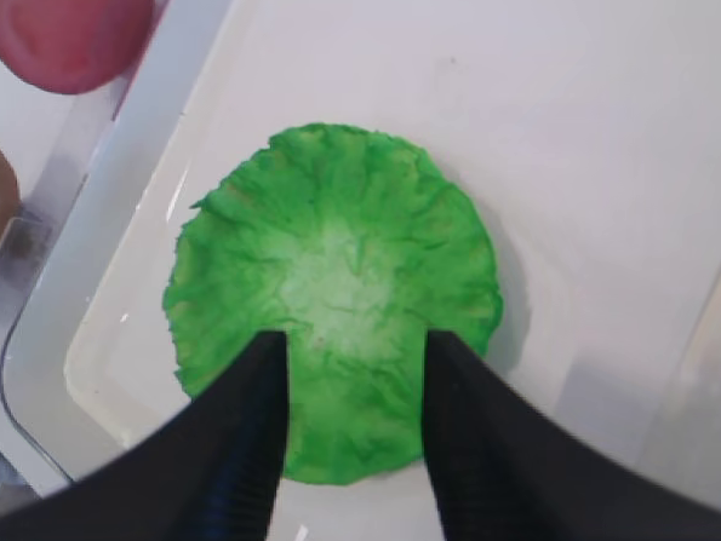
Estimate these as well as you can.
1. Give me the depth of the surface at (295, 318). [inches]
8.2
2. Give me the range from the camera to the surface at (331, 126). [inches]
8.2
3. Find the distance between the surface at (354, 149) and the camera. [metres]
0.204
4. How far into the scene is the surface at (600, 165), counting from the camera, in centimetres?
19.3
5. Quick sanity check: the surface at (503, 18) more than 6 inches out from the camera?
yes
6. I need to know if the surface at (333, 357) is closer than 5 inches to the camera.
no
